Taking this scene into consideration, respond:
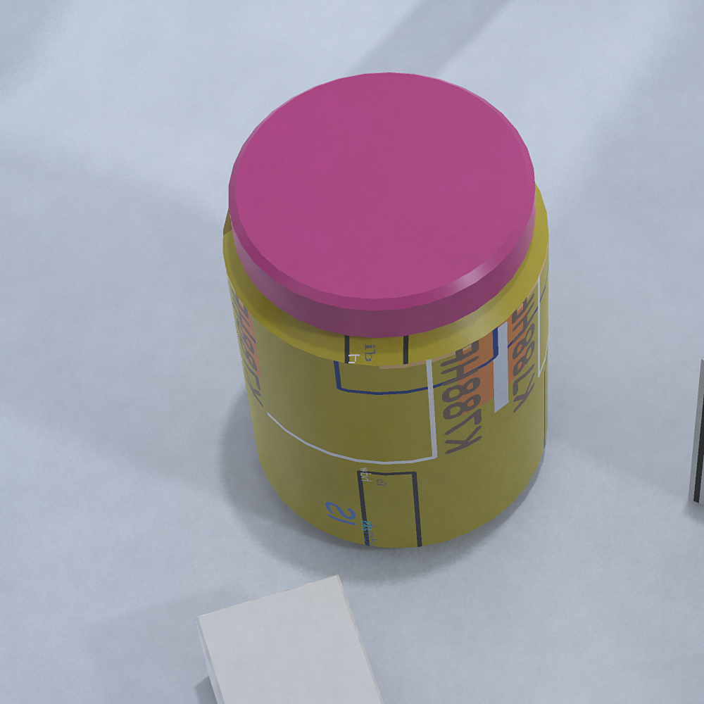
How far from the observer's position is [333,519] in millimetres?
651

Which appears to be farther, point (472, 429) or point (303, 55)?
point (303, 55)

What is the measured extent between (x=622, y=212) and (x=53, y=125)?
18.0 cm

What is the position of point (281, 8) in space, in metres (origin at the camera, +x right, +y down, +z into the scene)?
(-0.023, -0.111, 0.782)

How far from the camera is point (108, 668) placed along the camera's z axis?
64.5cm

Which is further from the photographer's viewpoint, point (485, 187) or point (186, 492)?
point (186, 492)

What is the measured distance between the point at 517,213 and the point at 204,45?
0.219m

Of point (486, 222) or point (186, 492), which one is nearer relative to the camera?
point (486, 222)

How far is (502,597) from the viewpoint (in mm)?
650

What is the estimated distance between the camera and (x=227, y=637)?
0.612 meters

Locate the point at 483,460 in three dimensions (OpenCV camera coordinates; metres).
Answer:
(0.034, 0.028, 0.632)

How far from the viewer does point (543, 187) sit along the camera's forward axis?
73.2 centimetres

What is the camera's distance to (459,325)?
0.586 m

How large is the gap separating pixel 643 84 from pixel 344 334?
0.689 ft

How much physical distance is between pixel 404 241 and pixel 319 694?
0.115m

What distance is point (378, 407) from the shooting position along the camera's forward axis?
23.60 inches

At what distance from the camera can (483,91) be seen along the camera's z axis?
2.479ft

